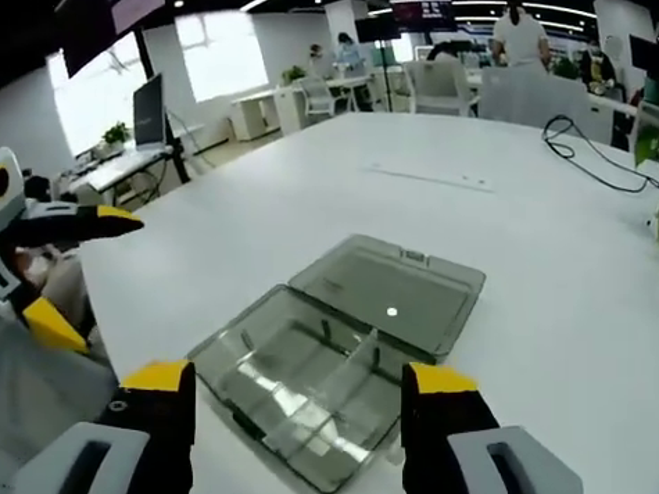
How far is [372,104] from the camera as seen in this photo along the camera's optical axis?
3865 millimetres

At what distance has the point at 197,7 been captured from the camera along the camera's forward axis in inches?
138.16

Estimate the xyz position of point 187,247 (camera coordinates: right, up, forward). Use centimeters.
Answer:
(-23.6, -0.3, 45.2)

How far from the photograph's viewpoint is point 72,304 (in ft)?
2.373

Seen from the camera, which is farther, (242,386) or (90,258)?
(90,258)

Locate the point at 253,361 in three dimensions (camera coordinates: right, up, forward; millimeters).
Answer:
(-69, -107, 252)

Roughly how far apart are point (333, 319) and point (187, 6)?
581.5 centimetres

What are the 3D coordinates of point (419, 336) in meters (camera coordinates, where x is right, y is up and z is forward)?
(0.072, -0.070, 0.216)

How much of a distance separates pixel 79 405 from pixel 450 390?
0.302 m

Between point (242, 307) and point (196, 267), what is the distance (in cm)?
13.0

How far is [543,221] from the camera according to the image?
35.4 centimetres

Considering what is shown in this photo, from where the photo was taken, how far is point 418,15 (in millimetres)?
1973

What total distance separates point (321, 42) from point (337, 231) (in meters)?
6.721

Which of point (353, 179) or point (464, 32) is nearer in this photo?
point (353, 179)

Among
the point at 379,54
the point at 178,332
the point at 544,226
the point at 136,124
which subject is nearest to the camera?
the point at 178,332

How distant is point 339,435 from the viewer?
0.186 m

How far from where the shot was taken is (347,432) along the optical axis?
0.187 m

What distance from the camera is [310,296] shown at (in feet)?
0.855

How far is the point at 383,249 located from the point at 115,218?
275 millimetres

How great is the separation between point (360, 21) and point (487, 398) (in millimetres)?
4063

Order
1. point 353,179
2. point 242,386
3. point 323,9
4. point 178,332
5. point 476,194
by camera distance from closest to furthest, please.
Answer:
point 242,386
point 178,332
point 476,194
point 353,179
point 323,9

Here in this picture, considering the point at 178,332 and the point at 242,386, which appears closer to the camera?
the point at 242,386

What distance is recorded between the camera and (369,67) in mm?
3669
